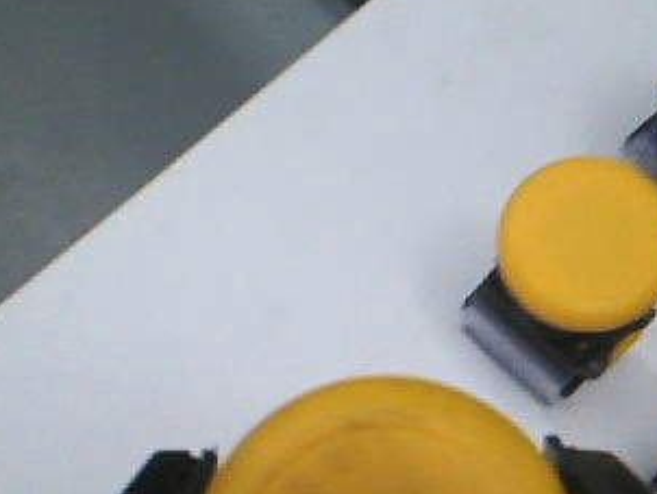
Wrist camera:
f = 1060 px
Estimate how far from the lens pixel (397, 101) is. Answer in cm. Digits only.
31.6

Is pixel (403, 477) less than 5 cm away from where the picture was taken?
nope

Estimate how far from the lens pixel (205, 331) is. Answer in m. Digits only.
0.296

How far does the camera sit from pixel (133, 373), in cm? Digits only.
29.3

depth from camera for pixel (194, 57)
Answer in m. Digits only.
1.174

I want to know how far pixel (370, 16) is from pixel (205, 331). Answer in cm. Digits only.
10.9

